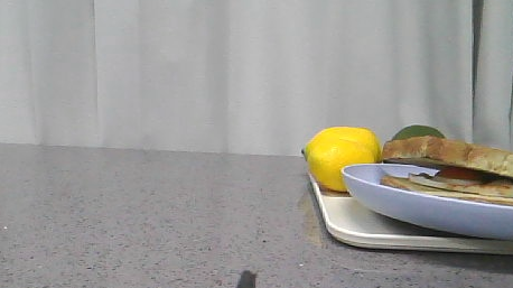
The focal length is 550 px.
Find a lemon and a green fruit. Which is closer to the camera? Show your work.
Lemon: pixel (327, 155), depth ≈ 57.3 cm
Green fruit: pixel (417, 128), depth ≈ 63.7 cm
Compare the depths: 57.3 < 63.7
Closer to the camera: lemon
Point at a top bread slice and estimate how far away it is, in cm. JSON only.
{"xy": [451, 152], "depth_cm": 45.7}
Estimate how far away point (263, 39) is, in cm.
73.2
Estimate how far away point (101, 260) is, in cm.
41.3
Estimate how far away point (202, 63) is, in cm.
74.5
